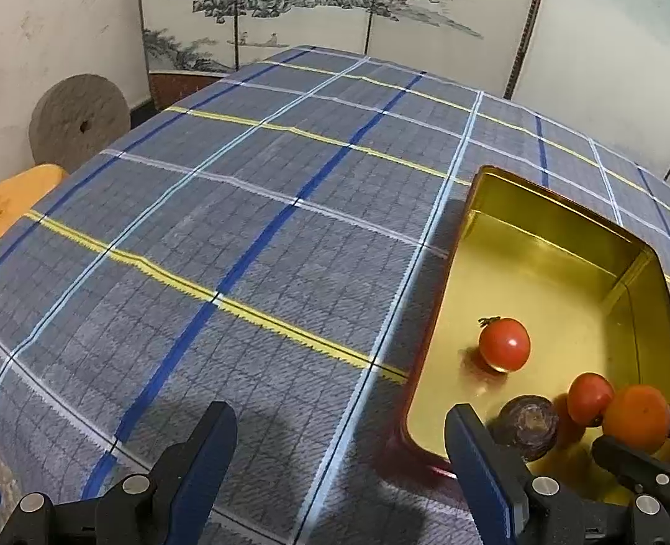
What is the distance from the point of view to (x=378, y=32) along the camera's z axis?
990mm

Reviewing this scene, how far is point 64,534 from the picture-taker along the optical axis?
52 mm

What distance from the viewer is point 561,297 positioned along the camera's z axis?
0.25 metres

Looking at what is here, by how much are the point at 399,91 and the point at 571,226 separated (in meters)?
0.33

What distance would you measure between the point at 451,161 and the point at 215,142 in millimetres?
239

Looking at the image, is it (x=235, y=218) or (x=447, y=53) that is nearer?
(x=235, y=218)

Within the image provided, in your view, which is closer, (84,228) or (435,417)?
(435,417)

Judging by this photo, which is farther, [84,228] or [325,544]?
[84,228]

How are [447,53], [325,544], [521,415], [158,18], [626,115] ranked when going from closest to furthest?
[325,544] < [521,415] < [626,115] < [447,53] < [158,18]

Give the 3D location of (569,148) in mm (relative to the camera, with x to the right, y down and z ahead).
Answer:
(341, -190, 463)

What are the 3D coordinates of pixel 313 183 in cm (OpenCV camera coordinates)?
(-1.8, -7.6, 31.6)

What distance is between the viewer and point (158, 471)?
7.3cm

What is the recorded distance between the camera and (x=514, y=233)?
0.29 metres

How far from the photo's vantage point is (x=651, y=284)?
22.9 centimetres

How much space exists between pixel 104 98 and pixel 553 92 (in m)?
1.55

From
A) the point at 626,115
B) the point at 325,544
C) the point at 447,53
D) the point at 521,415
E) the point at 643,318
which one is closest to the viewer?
the point at 325,544

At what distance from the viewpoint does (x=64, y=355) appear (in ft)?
0.61

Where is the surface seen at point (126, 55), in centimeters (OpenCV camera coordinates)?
(-89.9, -96.7, 128.5)

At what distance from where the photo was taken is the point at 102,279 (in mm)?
227

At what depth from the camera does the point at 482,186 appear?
282mm

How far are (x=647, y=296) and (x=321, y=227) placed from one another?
270mm

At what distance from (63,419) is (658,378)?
0.37 metres

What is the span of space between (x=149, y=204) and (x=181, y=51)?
4.596 ft
